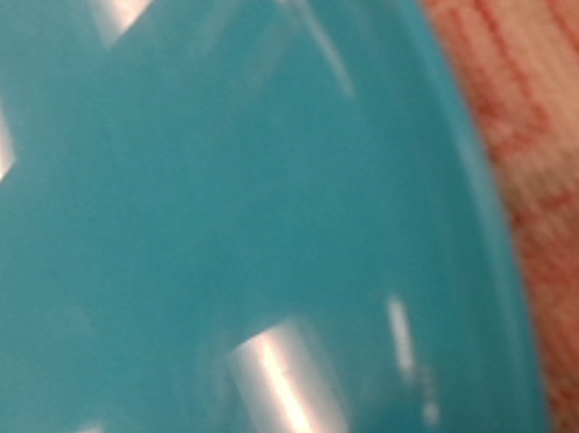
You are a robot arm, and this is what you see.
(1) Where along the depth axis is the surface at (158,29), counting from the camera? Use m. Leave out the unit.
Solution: 0.096
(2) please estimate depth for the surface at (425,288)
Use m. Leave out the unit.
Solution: 0.082
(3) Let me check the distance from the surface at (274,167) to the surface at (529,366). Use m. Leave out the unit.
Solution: 0.032
